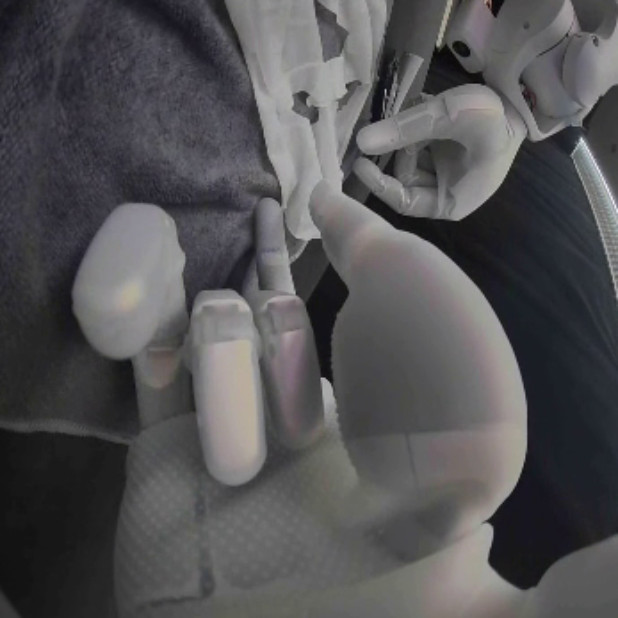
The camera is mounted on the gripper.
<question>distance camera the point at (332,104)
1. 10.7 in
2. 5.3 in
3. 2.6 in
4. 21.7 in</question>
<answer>2.</answer>
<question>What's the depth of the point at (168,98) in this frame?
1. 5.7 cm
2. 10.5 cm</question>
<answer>1.</answer>
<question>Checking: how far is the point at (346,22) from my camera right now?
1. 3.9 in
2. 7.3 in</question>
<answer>1.</answer>
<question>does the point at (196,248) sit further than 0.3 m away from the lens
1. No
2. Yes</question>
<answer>1.</answer>
